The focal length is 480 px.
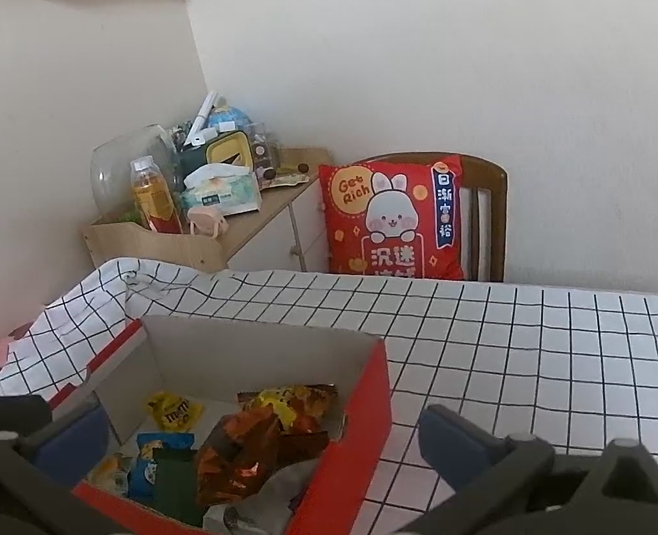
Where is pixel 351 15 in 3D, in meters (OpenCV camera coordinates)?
(0.074, -0.638, 1.100)

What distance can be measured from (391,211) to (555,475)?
108.3 centimetres

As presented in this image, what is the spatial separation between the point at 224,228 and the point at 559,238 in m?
0.866

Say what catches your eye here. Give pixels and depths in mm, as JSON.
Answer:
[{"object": "orange bag", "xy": [251, 456], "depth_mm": 310}, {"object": "box", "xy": [369, 399], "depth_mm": 373}]

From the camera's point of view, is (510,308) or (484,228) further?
(484,228)

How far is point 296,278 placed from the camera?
2.471 feet

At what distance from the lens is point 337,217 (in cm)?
119.3

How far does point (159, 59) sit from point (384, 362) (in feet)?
3.476

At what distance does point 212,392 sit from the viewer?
1.675 ft

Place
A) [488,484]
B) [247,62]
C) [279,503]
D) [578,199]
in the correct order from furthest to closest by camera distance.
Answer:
[247,62] > [578,199] > [279,503] > [488,484]

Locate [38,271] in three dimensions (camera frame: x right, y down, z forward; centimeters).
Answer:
(-55.8, 0.1, 80.8)

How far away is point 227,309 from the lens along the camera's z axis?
2.306 feet

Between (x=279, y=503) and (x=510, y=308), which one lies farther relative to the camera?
(x=510, y=308)

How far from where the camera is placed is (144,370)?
0.501m

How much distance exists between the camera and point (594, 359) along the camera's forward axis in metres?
0.474

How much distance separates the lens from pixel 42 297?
818mm

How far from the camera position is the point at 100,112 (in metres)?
0.947

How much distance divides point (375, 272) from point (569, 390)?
0.765m
